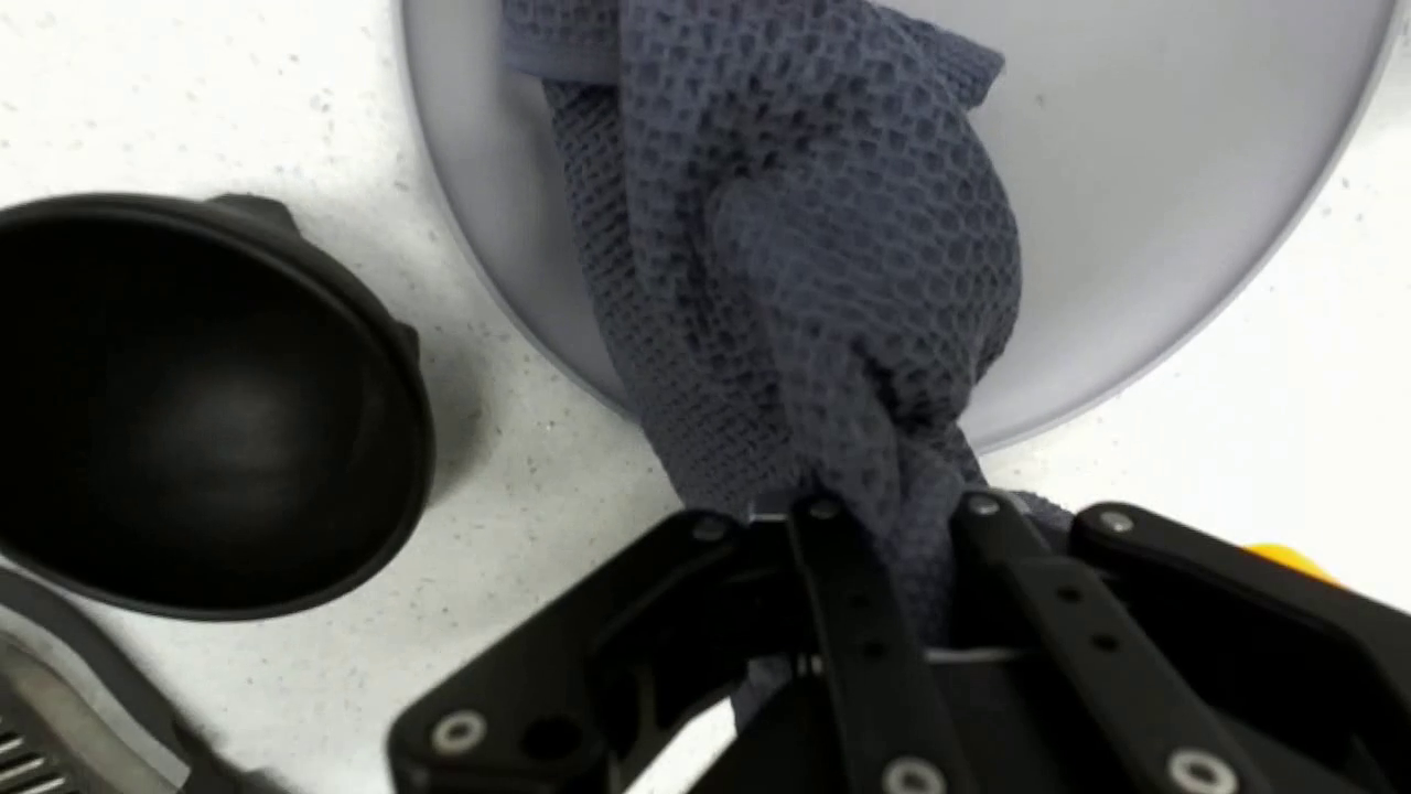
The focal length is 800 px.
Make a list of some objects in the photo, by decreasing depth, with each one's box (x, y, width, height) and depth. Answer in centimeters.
black bowl: [0, 195, 433, 425], 24.8 cm
gray plate: [402, 0, 997, 450], 24.3 cm

